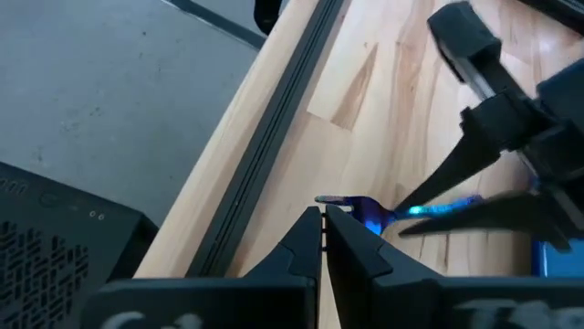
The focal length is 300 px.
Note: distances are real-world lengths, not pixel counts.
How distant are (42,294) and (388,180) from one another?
1.365 ft

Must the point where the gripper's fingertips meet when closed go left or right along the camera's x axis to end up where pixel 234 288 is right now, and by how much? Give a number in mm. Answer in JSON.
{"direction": "left", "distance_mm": 17}

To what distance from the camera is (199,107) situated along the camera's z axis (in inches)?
40.45

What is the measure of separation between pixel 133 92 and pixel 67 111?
7.83 inches

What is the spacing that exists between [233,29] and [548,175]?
120.1cm

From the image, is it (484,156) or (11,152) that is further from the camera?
(11,152)

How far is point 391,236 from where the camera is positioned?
194 mm

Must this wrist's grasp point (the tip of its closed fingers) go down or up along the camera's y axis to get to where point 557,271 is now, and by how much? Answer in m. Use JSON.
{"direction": "down", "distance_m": 0.057}

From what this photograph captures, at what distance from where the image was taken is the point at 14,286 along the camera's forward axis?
1.131ft

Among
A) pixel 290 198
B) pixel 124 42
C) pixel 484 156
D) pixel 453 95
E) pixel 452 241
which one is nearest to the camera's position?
pixel 484 156

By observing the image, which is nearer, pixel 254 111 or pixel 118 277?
pixel 254 111

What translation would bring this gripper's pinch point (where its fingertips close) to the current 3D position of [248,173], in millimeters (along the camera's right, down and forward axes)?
(-38, -16, 66)

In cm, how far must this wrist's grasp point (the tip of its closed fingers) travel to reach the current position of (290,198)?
7.5

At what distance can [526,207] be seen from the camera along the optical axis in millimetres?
141

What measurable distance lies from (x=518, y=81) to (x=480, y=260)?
18.8 cm

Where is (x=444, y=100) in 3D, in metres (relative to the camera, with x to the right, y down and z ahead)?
(0.126, -0.057, 0.246)

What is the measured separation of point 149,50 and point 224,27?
0.954 ft

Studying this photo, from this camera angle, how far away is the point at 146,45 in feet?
3.478

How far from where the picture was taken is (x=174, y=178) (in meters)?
0.923

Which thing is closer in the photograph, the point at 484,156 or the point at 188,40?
the point at 484,156

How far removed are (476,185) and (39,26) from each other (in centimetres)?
134.5

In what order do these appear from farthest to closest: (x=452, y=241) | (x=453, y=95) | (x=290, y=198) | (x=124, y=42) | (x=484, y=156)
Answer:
(x=124, y=42), (x=453, y=95), (x=452, y=241), (x=290, y=198), (x=484, y=156)

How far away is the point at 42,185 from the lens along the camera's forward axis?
387mm

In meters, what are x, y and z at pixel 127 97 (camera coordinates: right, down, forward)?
(-0.559, -0.236, 0.979)

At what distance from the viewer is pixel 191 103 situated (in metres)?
1.025

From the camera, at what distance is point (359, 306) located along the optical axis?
0.068m

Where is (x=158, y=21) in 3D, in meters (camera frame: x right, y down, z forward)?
(-0.515, -0.553, 1.107)
